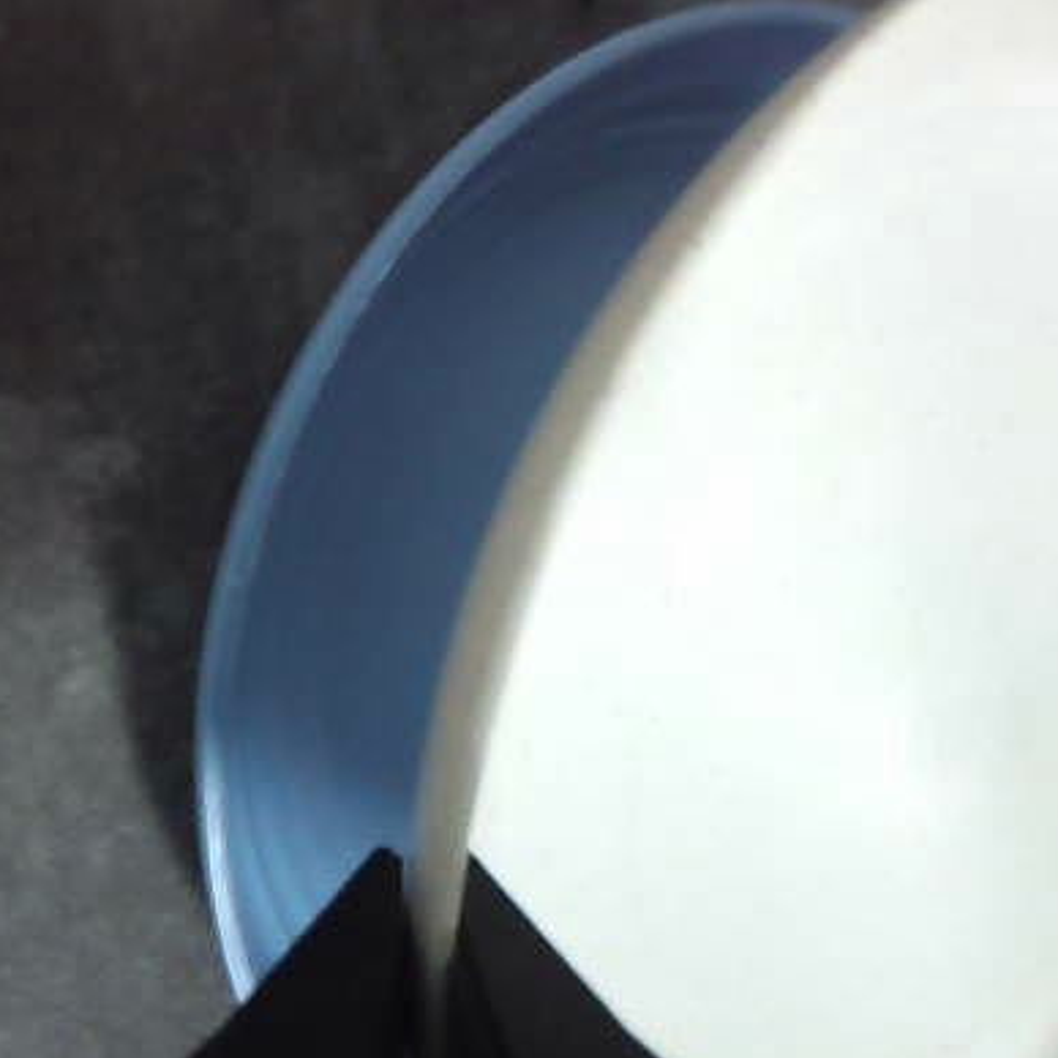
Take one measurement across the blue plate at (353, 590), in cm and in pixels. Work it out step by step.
Physical size ≈ 13.1 cm
Opposite edges: (205, 878), (665, 17)
Apparent size = sqrt((665 - 205)^2 + (878 - 17)^2) = 976 px
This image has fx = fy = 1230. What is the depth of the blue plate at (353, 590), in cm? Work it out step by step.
Depth = focal length * physical size / apparent size = 1230 * 13.1 / 976 = 16.5 cm
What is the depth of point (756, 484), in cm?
13.7
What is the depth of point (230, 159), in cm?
16.4
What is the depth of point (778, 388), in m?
0.133
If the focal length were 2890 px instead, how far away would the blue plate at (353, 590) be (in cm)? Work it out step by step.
Depth = focal length * physical size / apparent size = 2890 * 13.1 / 976 = 38.8 cm
